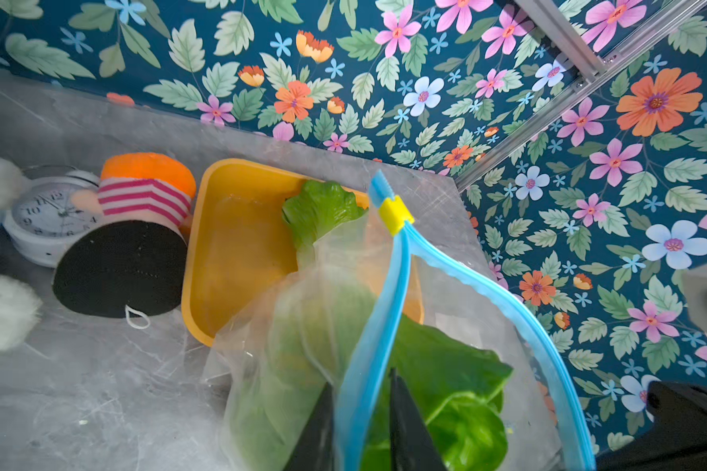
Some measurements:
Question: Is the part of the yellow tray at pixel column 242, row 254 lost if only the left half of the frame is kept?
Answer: no

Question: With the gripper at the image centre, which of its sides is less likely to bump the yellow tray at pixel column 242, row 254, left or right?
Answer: right

